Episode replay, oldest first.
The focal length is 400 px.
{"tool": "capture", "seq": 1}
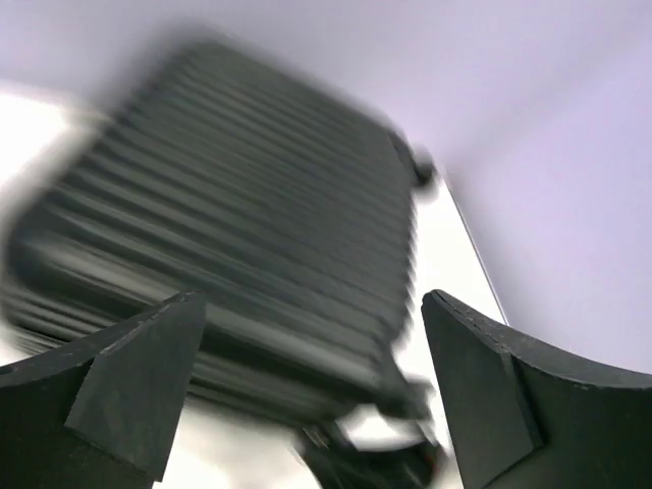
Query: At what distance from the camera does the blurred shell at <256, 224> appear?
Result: 36.4 centimeters
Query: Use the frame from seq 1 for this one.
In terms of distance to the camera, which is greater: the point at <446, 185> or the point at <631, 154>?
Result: the point at <446, 185>
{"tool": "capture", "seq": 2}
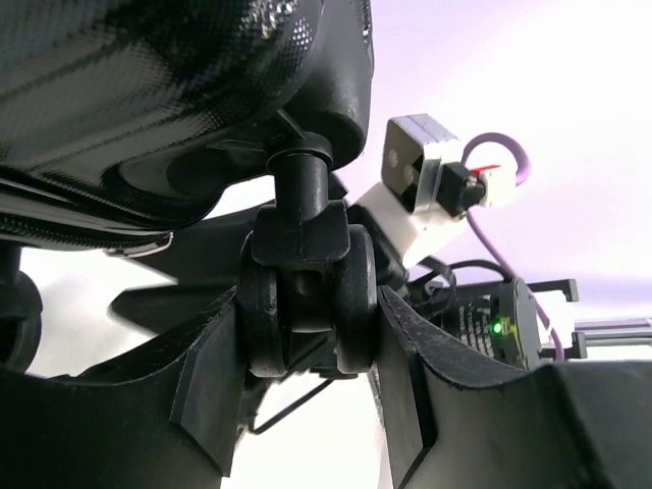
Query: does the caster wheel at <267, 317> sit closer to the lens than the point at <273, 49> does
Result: no
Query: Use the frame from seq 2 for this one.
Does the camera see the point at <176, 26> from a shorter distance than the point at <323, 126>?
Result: yes
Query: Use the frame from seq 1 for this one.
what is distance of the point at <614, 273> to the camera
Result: 72.0 centimeters
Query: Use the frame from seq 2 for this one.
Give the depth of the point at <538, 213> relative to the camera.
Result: 61.4 centimeters
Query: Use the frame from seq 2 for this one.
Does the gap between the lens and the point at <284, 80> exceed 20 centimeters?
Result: no
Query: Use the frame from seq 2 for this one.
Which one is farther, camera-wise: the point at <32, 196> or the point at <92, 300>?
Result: the point at <92, 300>
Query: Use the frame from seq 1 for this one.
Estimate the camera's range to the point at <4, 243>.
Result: 26.3 centimeters
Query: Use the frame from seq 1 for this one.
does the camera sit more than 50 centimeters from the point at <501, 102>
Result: yes
